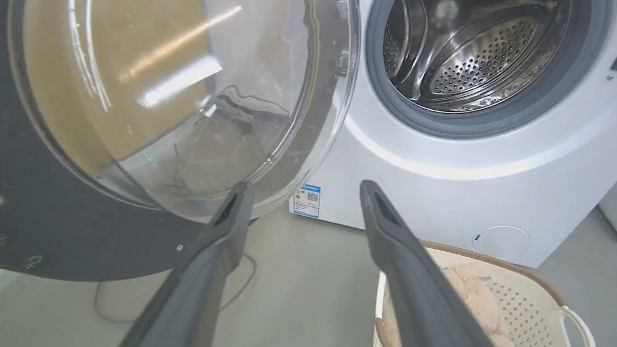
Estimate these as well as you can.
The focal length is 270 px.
Prompt: So how far away from us is the surface at (599, 60) in this picture, in inches?
Response: about 14.3 in

Prompt: So how far away from us is the surface at (356, 322) in this picture, in inches?
Response: about 20.7 in

Prompt: So how far away from us is the surface at (23, 316) in this picture, in inches?
Response: about 20.3 in

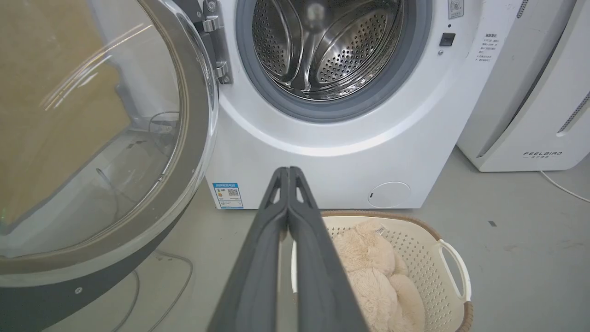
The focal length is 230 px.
Prompt: So how far away from us is the surface at (123, 201) in this picture, in inches?
Response: about 10.9 in

Prompt: So how far away from us is the surface at (157, 62) in this picture, in inches?
Response: about 10.5 in

Prompt: So how far away from us is the surface at (401, 194) in this picture, in inches?
Response: about 24.0 in

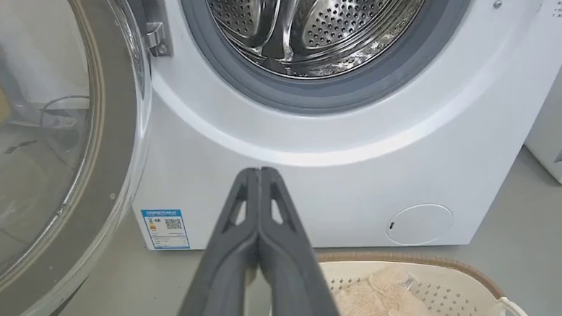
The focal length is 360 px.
Prompt: So how far away from us is the surface at (71, 105) in this picture, in inches?
Response: about 11.7 in

Prompt: So how far away from us is the surface at (524, 50) in this picture, in inches?
Response: about 16.8 in

Prompt: So how far away from us is the surface at (365, 281) in this picture, in inches?
Response: about 19.7 in

